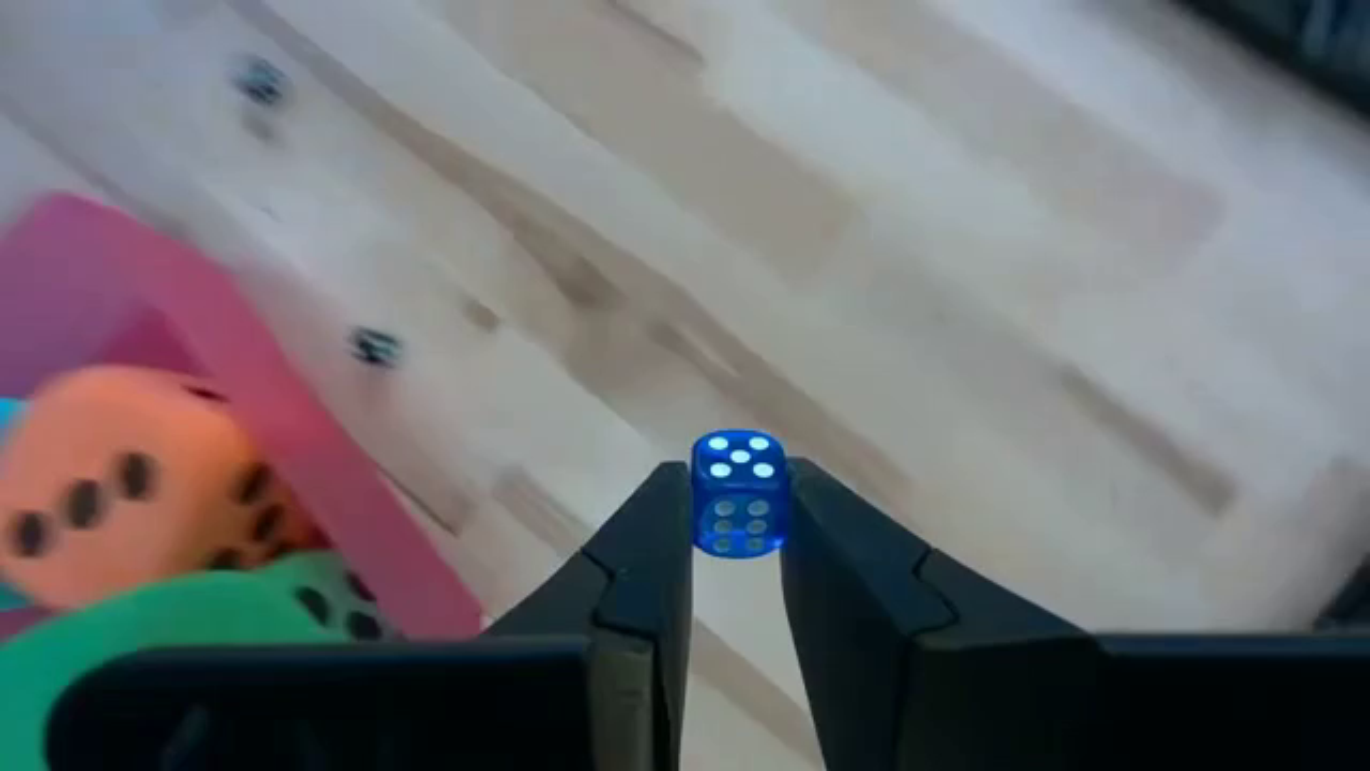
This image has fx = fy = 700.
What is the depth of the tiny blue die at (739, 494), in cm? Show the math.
True size ≈ 1.9 cm
Endpoints: (739, 429), (739, 557)
Apparent size = 557 − 429 = 128 px
Distance from the camera = focal length × true size / apparent size = 700 × 1.9 / 128 = 10.4 cm
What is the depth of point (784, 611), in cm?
28.5
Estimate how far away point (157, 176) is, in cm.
33.5
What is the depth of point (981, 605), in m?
0.063
